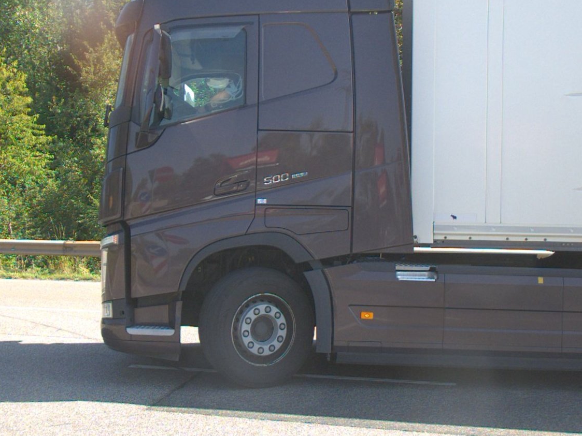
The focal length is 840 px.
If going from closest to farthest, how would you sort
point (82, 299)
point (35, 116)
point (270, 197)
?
1. point (270, 197)
2. point (82, 299)
3. point (35, 116)

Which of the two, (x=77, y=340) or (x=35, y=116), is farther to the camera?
(x=35, y=116)

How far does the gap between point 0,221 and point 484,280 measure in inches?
683

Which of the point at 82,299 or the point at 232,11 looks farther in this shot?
the point at 82,299

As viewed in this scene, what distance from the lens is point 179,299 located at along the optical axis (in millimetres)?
7307

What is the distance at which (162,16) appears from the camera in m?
7.12

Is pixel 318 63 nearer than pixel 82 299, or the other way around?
pixel 318 63

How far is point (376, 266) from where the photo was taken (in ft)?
23.3

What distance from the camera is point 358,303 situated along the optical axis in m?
7.12

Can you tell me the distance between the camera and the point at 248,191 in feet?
23.3

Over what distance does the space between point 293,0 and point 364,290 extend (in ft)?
8.01

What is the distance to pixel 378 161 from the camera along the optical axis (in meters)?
7.15

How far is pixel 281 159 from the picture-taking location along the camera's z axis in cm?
713

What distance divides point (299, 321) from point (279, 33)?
237cm

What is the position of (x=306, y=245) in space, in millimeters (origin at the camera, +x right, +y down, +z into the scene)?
(124, 218, 7072)

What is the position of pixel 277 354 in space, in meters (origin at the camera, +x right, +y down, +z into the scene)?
(-0.12, 1.11, 7.15)

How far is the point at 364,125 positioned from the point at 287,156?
702 mm

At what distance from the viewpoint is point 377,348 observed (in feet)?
23.3

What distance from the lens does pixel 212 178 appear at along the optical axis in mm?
7086

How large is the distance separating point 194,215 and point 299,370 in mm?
1547

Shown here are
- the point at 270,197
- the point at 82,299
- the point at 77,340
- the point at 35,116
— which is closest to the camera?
the point at 270,197

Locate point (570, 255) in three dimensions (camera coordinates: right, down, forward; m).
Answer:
(2.87, 0.36, 8.81)

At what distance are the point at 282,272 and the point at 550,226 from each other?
2.33 metres
